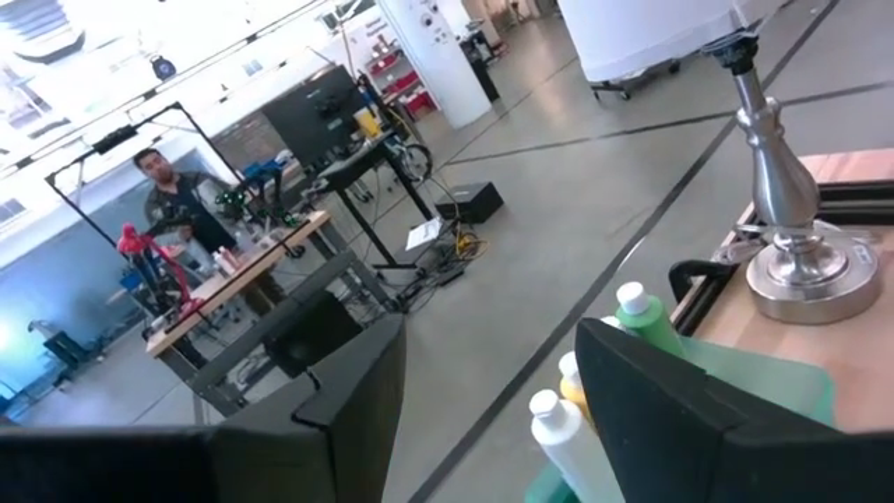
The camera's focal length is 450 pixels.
Quick check: fingertips to the white bottle @ [569, 442], along the approach axis, how far in mm? Answer in JSON.
Answer:
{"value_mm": 224}
After a 600 millimetres push forward along its pointing axis, is the end effector still shy of the green bottle @ [640, 315]? Answer in JSON.
Answer:
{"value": false}
Looking at the gripper, is the green bottle @ [640, 315] off to its left or its right? Answer in JSON.
Answer:
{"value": "right"}
Hand frame: the white bottle @ [569, 442]'s up/down offset from the tool axis in mm? Answer in JSON. Positive means up.
Answer:
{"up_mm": -237}
Please say whether the white bottle @ [569, 442] lies to the right of the robot's hand. Answer in JSON.
Answer:
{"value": true}
